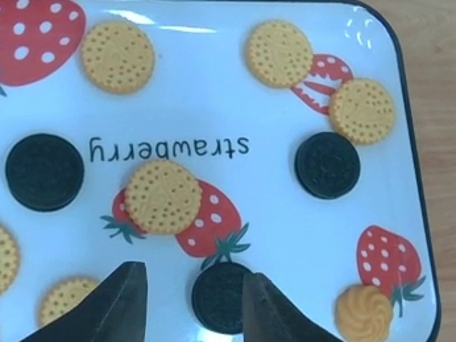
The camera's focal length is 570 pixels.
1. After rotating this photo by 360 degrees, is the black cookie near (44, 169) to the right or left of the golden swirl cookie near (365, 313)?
Left.
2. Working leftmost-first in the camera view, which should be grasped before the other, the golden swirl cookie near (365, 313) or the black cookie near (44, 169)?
The black cookie.
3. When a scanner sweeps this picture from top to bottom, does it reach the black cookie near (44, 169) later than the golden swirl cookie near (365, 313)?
No.
